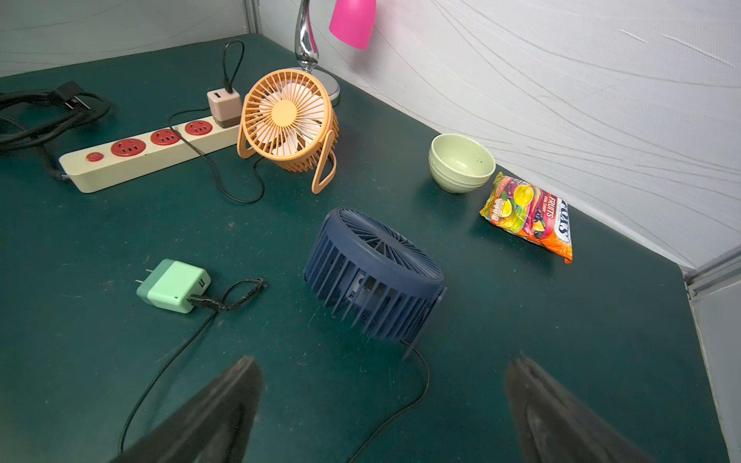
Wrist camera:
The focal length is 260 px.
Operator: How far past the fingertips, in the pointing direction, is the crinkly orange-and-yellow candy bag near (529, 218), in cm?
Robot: ~32.7 cm
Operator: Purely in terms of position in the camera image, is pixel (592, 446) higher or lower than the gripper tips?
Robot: lower
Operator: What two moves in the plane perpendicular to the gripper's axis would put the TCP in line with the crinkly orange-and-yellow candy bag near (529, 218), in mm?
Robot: right by 241 mm, down by 90 mm
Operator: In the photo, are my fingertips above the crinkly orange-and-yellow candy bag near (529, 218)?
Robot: no
